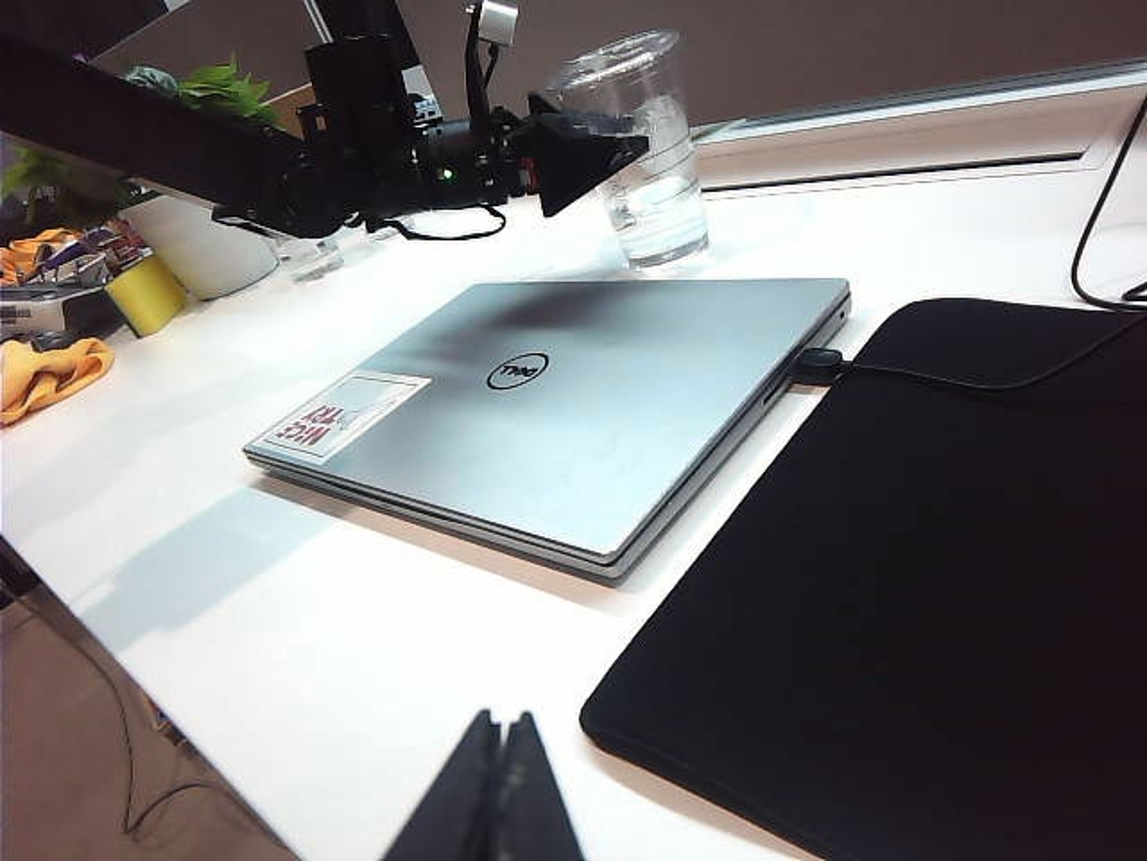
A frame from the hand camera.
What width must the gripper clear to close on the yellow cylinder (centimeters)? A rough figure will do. 8
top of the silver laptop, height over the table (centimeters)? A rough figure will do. 2
